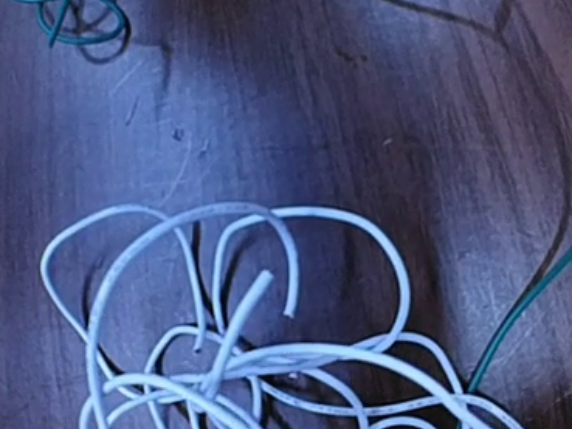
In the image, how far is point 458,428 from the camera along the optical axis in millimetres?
111

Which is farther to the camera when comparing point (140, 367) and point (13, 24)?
point (13, 24)

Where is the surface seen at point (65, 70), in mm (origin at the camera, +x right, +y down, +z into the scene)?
(-68, -43, 148)

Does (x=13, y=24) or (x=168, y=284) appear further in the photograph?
(x=13, y=24)

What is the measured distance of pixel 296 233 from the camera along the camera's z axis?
0.126 m

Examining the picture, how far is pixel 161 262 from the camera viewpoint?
0.438ft

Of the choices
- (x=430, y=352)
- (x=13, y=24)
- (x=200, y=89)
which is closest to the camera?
(x=430, y=352)

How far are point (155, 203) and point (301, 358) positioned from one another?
5.5cm

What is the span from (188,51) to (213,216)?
0.151ft

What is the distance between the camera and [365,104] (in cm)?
12.4

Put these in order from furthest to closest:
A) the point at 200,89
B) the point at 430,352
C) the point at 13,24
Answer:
the point at 13,24 → the point at 200,89 → the point at 430,352

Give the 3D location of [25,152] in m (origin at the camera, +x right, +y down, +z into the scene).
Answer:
(-0.081, -0.018, 0.149)

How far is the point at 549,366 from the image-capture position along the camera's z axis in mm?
108

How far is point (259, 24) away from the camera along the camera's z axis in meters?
0.133

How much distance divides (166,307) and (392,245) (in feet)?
0.194

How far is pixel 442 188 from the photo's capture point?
0.387 ft

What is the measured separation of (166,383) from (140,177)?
5.5cm

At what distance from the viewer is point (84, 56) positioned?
14.7cm

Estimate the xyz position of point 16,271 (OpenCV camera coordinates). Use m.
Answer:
(-0.082, 0.018, 0.145)

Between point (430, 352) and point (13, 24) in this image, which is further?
point (13, 24)

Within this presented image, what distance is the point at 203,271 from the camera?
0.130 metres

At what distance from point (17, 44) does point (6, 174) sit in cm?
4.4
